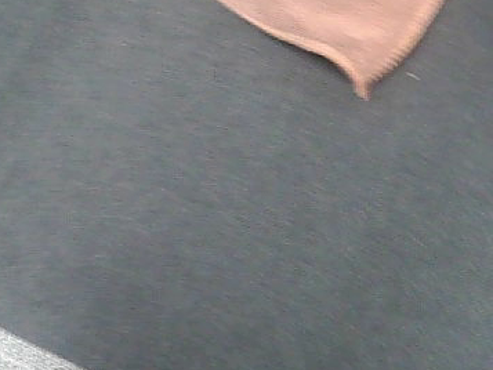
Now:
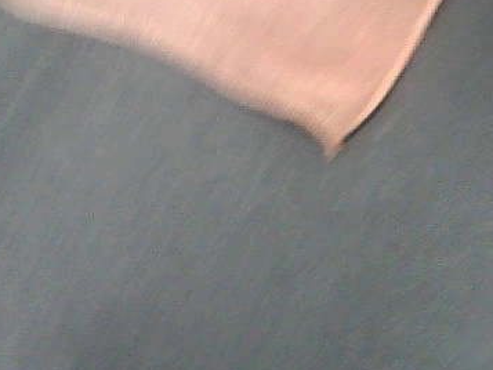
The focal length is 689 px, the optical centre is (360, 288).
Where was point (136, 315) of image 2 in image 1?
[155, 258]
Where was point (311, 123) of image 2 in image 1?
[340, 60]
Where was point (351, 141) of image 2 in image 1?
[382, 80]
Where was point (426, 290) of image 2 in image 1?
[455, 245]
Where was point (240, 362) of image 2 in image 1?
[262, 311]
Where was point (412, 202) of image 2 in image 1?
[444, 151]
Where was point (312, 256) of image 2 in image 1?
[338, 204]
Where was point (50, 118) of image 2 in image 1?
[65, 42]
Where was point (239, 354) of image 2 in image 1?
[261, 303]
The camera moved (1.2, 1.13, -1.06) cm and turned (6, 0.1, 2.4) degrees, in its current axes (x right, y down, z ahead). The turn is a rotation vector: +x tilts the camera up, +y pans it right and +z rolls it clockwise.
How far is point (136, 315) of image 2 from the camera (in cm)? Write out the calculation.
In image 1: (155, 258)
Lens distortion: small
With the camera's turn undone = (155, 258) rotated by (-6, -0.1, -2.4) degrees = (154, 339)
Shift in y = 339 - 315 = 24 px
Pixels from centre = 339 - 288 = 51 px
Depth = (focal length * move down - pixels from centre * move ahead) / shift = (689 * 1.13 - 51 * (-1.06)) / 24 = (778.57 - (-54.06)) / 24 = 832.63 / 24 = 34.7 cm
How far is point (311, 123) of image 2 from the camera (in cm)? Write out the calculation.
In image 1: (340, 60)
Lens distortion: small
With the camera's turn undone = (340, 60) rotated by (-6, -0.1, -2.4) degrees = (332, 139)
Shift in x = 332 - 311 = 21 px
Pixels from centre = 332 - 360 = -28 px
Depth = (focal length * move right - pixels from centre * move ahead) / shift = (689 * 1.2 - (-28) * (-1.06)) / 21 = (826.8 - 29.68) / 21 = 797.12 / 21 = 38.0 cm
